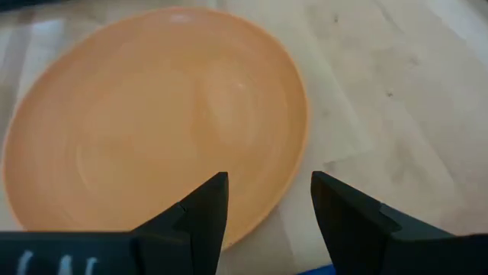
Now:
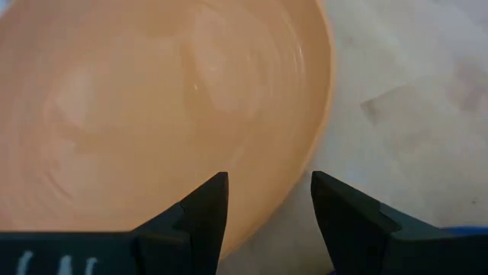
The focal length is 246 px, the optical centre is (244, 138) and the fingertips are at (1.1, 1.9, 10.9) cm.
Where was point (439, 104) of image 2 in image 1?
[378, 173]
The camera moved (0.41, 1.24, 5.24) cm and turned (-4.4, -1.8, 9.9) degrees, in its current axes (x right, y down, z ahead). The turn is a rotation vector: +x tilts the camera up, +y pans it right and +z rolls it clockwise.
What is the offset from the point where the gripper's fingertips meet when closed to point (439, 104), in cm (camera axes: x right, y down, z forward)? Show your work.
Same point in image 1: (378, 173)
Lens distortion: small
Corrected for the turn = (378, 173) rotated by (4.4, 1.8, -9.9) degrees = (390, 130)
Disparity in x = 390 - 439 = -49 px
Pixels from centre = 390 - 244 = 146 px
Depth = (focal length × move right - pixels from centre × move ahead) / disparity = (246 × 0.41 - 146 × 5.24) / (-49) = (100.86 - 765.04) / (-49) = -664.18 / (-49) = 13.6 cm
Right of the camera = (x - centre x) × depth / focal length = (439 - 244) × 13.6 / 246 = 10.8 cm
Down from the camera = (y - centre y) × depth / focal length = (104 - 138) × 13.6 / 246 = -1.9 cm
Offset = (right, down, depth) - fingertips = (10.8, -1.9, 13.6) - (1.1, 1.9, 10.9) = (9.7, -3.8, 2.7) cm
Would the fingertips close on that exact spot? no
